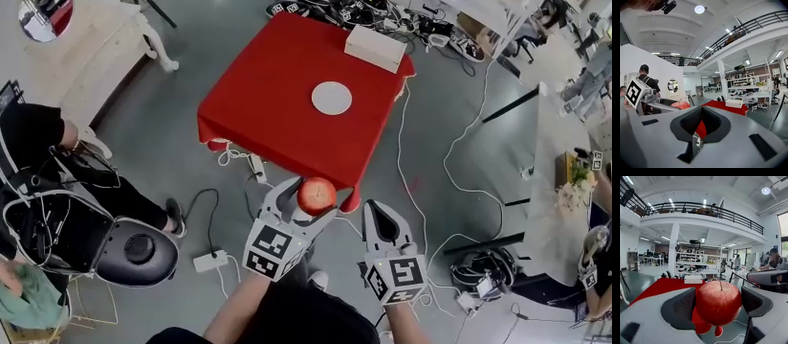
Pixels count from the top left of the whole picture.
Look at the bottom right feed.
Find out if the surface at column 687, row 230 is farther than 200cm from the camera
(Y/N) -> Y.
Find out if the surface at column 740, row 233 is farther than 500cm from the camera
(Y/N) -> N.
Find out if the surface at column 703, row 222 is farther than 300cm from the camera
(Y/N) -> N.
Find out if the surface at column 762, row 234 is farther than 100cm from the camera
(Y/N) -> Y.
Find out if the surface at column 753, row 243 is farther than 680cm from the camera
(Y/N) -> N.
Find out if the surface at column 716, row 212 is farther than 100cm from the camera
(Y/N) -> Y.
